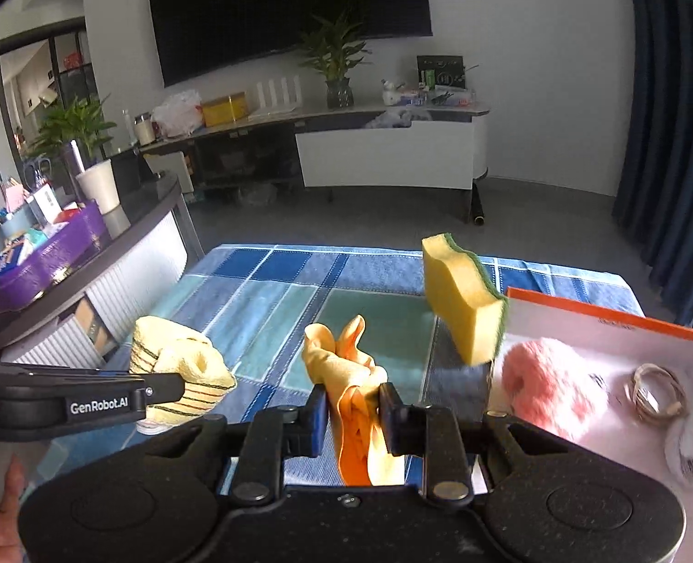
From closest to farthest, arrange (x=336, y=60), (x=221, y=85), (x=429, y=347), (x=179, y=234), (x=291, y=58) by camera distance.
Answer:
(x=429, y=347) → (x=179, y=234) → (x=336, y=60) → (x=291, y=58) → (x=221, y=85)

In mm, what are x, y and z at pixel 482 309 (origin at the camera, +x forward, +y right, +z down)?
(223, 94, 18)

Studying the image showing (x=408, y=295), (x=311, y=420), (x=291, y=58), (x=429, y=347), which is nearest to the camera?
(x=311, y=420)

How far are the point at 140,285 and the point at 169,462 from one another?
25.56 inches

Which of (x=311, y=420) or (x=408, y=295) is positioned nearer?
(x=311, y=420)

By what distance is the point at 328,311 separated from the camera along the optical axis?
13.41 inches

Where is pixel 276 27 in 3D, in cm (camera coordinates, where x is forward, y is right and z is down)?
(117.6, -30.4, -113.0)

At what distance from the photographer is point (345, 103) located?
1.227 m

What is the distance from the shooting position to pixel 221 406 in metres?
0.258

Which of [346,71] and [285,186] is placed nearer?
[346,71]

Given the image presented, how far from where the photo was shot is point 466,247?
112.3 cm

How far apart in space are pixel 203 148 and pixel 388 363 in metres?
1.504

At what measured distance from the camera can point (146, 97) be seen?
5.186 feet

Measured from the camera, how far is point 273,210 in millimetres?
1529

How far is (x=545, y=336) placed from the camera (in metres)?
0.261

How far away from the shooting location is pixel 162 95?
5.088 feet

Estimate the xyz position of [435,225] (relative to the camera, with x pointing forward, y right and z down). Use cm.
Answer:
(125.9, 33.7, -21.7)

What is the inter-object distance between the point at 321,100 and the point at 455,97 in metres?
0.607

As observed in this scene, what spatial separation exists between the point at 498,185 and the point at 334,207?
771 mm

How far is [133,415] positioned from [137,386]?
13 mm

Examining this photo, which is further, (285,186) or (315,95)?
(285,186)

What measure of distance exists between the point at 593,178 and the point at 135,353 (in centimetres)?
176.0

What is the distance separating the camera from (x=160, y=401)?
148 millimetres
